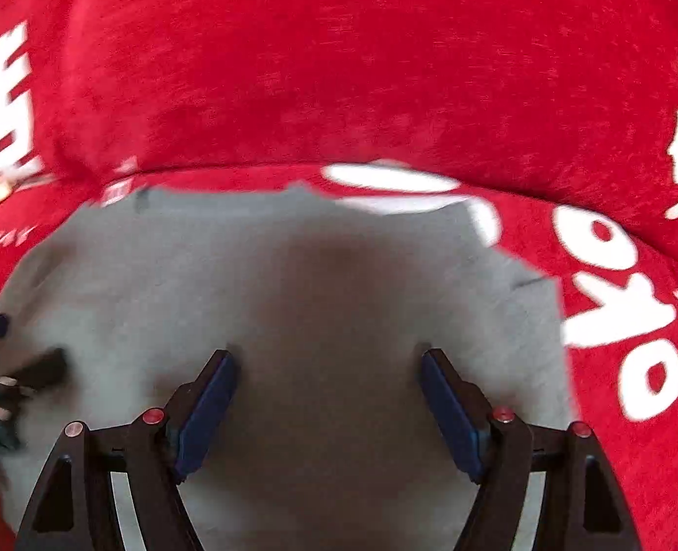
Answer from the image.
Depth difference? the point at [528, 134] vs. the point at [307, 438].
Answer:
5 centimetres.
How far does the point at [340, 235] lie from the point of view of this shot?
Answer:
16 centimetres.
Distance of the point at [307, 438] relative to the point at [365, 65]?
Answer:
20 centimetres.
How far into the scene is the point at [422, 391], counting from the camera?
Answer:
12 centimetres.
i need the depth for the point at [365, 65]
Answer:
15 centimetres.
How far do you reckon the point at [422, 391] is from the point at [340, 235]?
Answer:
9 centimetres.
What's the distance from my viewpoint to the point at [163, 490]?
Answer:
5 centimetres.
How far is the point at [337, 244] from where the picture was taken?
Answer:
16 centimetres.
